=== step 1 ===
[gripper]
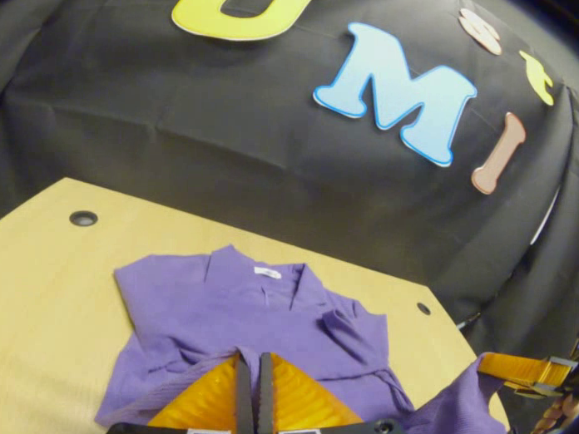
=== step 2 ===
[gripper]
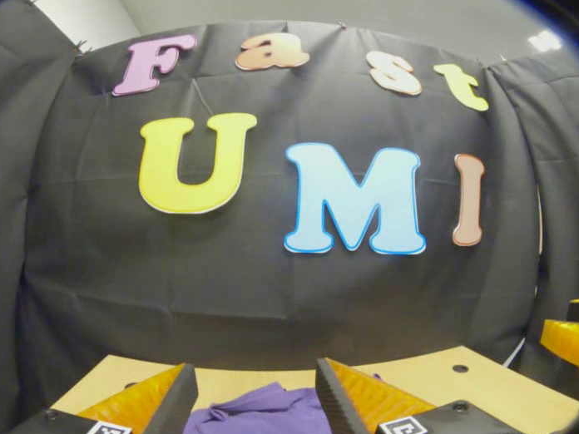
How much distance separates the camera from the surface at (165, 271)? 633 mm
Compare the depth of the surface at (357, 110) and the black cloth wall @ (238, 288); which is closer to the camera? the black cloth wall @ (238, 288)
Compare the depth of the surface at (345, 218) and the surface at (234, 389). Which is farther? the surface at (345, 218)
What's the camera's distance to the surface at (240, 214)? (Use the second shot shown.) 678 mm
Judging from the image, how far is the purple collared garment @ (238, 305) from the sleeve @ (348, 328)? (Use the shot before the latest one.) 176 mm
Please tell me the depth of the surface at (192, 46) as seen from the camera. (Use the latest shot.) 846 mm
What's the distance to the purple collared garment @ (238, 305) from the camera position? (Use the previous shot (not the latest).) 368 mm
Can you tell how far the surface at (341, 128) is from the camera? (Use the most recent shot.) 756 mm
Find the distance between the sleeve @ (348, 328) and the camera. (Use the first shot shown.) 373 mm
